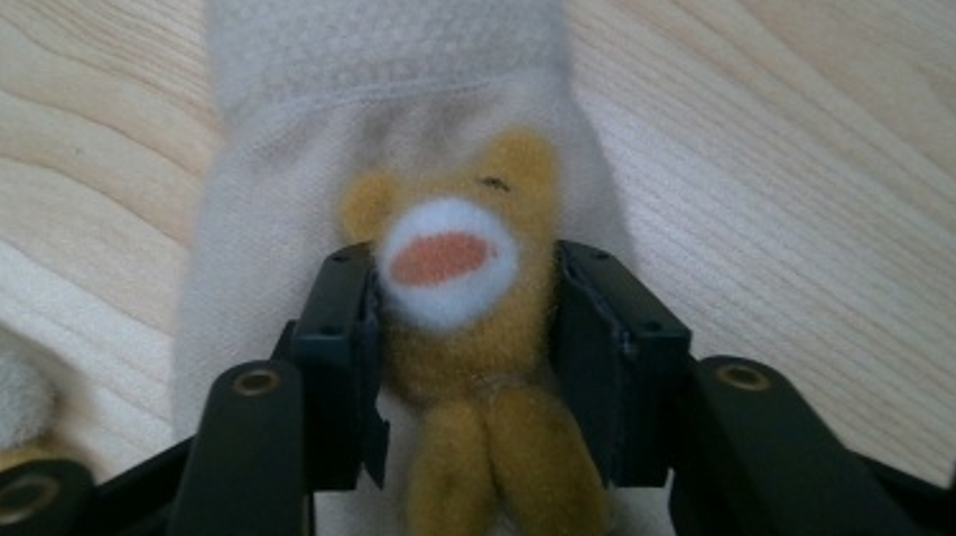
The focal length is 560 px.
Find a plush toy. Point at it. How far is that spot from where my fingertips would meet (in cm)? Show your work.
Where the fingertips would meet: at (460, 290), depth ≈ 11.2 cm
Plush toy: at (457, 228), depth ≈ 8.6 cm
Forward = object depth - fingertip depth = 8.6 - 11.2 = -2.6 cm
Right of the fingertips ≈ -0.3 cm
Down from the fingertips ≈ -1.1 cm
Straight-line distance = sqrt(forward^2 + right^2 + down^2) = sqrt((-2.6)^2 + (-0.3)^2 + (-1.1)^2) = 2.8 cm
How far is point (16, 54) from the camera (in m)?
0.126
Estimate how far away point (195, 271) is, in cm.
11.6
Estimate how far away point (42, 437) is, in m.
0.112
